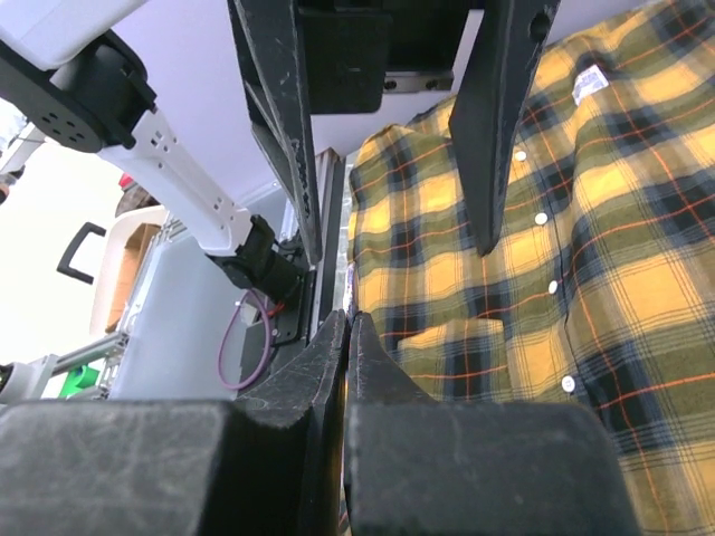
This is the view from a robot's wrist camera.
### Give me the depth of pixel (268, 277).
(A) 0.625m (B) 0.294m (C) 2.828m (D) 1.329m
A

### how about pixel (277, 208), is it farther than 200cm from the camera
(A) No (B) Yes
A

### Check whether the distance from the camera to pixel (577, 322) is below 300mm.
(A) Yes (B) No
B

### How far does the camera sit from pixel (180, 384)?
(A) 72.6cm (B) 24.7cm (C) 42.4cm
A

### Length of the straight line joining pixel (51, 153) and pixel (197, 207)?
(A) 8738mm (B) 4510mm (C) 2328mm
C

